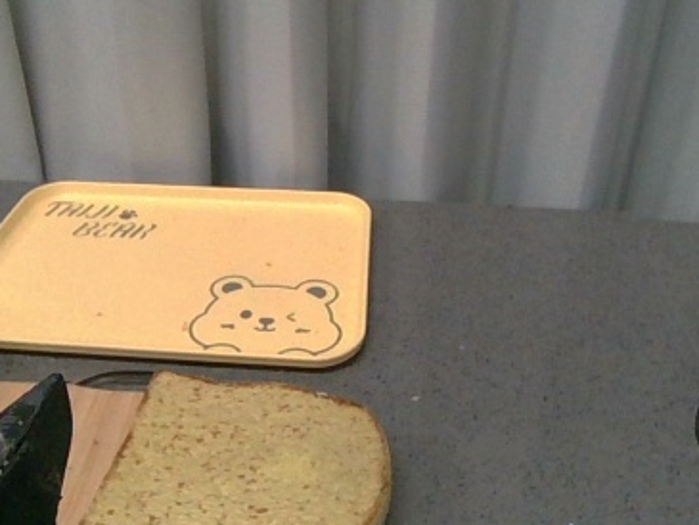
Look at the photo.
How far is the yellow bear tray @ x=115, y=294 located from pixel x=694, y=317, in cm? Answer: It's about 43 centimeters.
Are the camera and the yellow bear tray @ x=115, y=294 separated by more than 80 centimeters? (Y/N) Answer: N
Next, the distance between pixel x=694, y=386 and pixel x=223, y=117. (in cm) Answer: ~44 centimeters
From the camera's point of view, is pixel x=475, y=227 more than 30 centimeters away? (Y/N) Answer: Y
